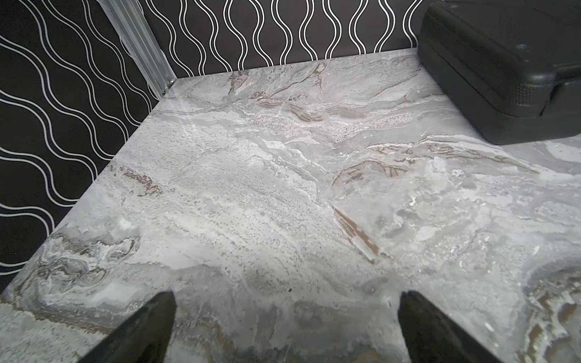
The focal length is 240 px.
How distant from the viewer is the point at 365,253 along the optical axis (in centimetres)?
16.8

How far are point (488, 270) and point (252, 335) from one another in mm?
150

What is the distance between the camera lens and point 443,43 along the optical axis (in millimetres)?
257

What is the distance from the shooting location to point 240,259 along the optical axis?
18.0cm

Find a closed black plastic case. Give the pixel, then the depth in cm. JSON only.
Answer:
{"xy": [529, 51], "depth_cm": 17.8}

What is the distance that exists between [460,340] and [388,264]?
0.094 meters

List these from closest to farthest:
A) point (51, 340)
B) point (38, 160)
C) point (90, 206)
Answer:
1. point (51, 340)
2. point (90, 206)
3. point (38, 160)

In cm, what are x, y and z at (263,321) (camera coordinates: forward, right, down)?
(15.2, -1.7, 8.2)

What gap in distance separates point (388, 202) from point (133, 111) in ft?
1.344

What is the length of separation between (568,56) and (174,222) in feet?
1.070

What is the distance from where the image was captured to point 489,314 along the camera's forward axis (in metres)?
0.136

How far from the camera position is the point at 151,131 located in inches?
12.52

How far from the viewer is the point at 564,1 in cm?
22.1

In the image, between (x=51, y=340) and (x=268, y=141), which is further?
(x=268, y=141)

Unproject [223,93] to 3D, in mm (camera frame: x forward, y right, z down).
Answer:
(354, -101, -125)

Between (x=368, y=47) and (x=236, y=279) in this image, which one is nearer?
(x=236, y=279)

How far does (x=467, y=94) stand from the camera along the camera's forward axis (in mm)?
229

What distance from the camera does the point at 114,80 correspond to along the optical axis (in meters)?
0.356
